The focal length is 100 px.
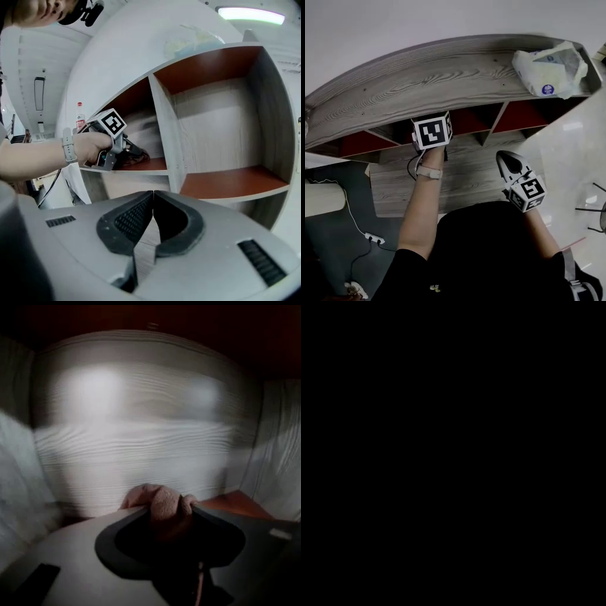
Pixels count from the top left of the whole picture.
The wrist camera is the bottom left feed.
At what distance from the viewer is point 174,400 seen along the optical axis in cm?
8.3

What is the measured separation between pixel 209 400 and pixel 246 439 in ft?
0.312

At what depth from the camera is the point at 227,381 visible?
0.078 metres

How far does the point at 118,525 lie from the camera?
0.213ft

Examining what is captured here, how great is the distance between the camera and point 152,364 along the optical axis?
0.069 metres

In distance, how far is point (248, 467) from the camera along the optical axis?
0.128 meters

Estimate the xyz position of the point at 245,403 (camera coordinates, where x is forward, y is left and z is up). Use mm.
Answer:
(89, -125, 72)

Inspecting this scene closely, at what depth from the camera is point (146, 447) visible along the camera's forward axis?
0.096m

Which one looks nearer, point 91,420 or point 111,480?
point 91,420

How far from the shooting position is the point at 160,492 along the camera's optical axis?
0.102m

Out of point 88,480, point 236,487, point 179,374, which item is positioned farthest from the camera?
point 236,487

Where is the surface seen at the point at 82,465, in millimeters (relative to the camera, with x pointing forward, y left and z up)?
(93, 68, -9)

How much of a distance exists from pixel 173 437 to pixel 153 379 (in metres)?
0.056

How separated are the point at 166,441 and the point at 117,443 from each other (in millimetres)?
47

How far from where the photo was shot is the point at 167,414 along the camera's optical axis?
0.087 metres

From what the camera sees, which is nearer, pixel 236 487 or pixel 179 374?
pixel 179 374

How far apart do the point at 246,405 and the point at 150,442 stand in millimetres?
140
